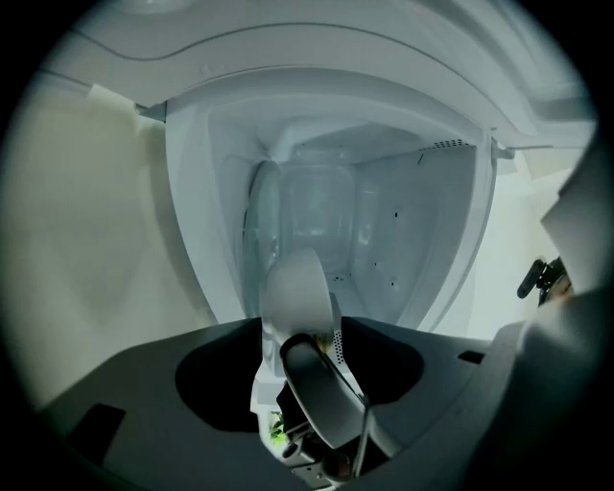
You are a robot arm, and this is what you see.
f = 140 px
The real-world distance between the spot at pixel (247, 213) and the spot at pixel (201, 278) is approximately 0.058 m.
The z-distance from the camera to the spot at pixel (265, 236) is 0.158 m.
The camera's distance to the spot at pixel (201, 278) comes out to 0.082 m.
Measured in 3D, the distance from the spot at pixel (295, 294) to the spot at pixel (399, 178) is 0.196 m.
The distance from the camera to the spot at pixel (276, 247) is 0.223 m.
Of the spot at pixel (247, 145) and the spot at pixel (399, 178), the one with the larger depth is the spot at pixel (399, 178).
